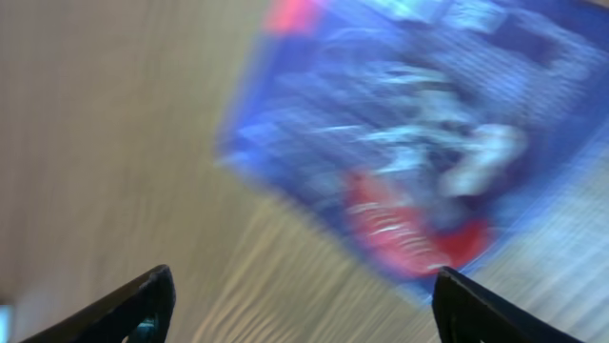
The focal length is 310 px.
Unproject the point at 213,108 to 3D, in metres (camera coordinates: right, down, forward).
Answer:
(-0.057, -0.040, 0.199)

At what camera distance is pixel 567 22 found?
136 millimetres

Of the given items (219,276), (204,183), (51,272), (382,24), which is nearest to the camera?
(382,24)

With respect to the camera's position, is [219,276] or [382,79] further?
[219,276]

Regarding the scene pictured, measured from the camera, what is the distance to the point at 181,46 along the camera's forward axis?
192 mm

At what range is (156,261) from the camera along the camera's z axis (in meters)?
0.258

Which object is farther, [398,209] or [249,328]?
[249,328]

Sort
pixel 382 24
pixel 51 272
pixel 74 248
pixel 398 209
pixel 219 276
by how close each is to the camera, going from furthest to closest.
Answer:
pixel 51 272, pixel 74 248, pixel 219 276, pixel 398 209, pixel 382 24

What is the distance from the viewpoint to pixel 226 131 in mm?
201

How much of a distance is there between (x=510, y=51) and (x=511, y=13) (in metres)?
0.017

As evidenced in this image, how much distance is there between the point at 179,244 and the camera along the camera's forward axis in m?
0.245

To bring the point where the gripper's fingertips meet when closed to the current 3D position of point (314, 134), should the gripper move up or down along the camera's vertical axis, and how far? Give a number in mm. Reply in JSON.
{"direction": "up", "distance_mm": 56}

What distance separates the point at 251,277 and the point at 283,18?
0.179 meters

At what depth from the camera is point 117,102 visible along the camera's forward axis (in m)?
0.220

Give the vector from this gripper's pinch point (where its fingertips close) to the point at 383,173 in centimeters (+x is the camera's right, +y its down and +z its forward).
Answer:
(4.8, -3.3, 8.6)

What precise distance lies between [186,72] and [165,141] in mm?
53

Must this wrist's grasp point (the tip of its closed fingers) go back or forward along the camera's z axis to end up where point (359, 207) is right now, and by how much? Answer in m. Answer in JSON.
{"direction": "forward", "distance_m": 0.096}

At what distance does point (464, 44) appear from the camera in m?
0.149

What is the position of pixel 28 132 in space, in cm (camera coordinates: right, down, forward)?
(-22.8, -3.1, 25.5)

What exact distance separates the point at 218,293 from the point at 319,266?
0.307 ft

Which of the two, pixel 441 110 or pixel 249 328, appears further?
pixel 249 328

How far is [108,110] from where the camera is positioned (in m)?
0.224

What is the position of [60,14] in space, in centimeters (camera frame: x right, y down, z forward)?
(-16.6, -10.7, 21.1)

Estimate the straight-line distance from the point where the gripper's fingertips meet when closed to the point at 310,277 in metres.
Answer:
0.130

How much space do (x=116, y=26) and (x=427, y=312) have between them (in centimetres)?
27.7

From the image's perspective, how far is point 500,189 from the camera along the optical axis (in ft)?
0.539

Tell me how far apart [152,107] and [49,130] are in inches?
4.21
